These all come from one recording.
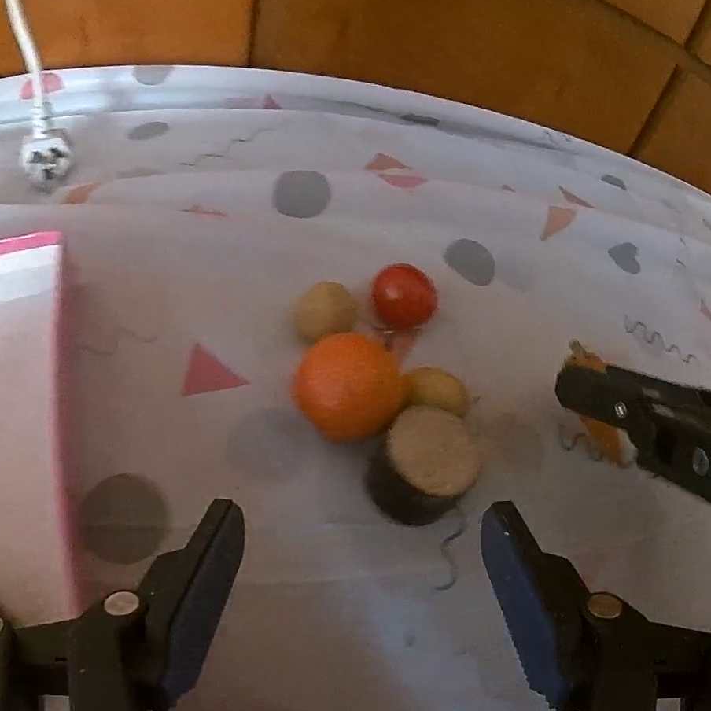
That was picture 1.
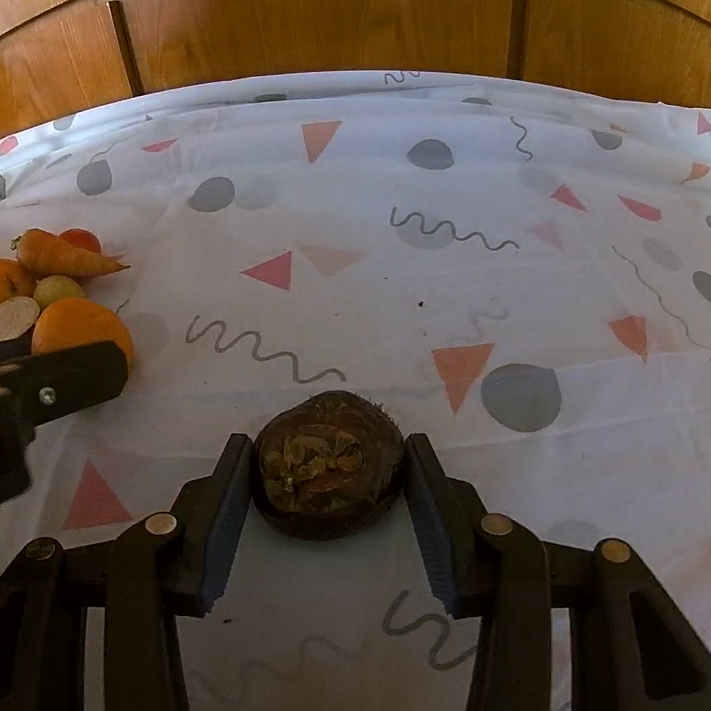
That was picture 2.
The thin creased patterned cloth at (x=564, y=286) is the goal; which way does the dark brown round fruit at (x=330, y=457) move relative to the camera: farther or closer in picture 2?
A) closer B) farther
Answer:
B
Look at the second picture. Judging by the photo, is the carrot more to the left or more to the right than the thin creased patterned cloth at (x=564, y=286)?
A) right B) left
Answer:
B
